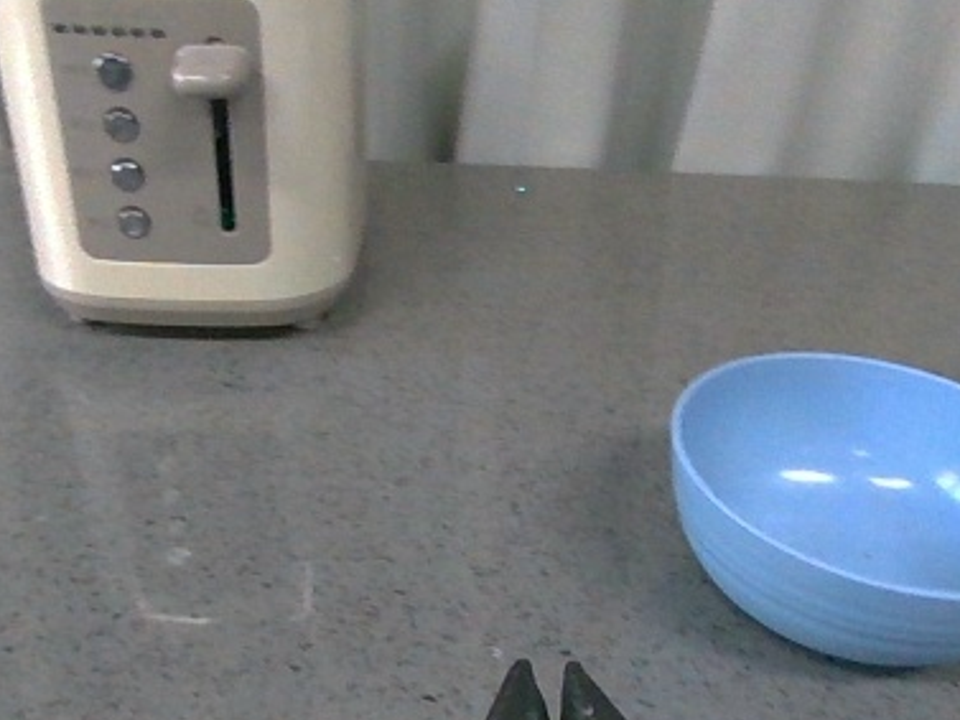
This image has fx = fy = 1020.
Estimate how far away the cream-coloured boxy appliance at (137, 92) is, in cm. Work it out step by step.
Physical span ≈ 14.7 cm
Edges: (6, 92), (360, 92)
Span in the image = 360 − 6 = 354 px
Depth = focal length × physical span ÷ span in the image = 1020 × 14.7 ÷ 354 = 42.4 cm
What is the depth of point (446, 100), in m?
0.71
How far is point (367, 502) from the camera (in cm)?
38.5
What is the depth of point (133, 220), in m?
0.44
